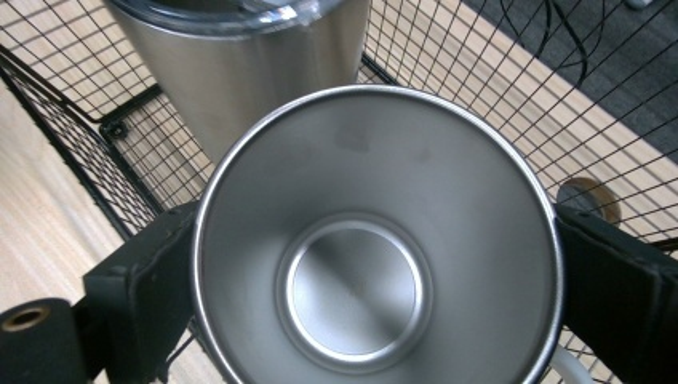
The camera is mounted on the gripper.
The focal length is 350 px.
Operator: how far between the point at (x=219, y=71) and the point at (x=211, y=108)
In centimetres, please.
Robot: 2.3 cm
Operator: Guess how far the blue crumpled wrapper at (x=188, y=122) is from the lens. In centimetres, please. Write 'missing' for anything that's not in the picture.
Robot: missing
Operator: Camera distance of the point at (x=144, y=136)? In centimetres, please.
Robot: 26.5 cm
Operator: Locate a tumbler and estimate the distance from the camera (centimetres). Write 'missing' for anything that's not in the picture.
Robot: (x=242, y=72), 10.1 cm
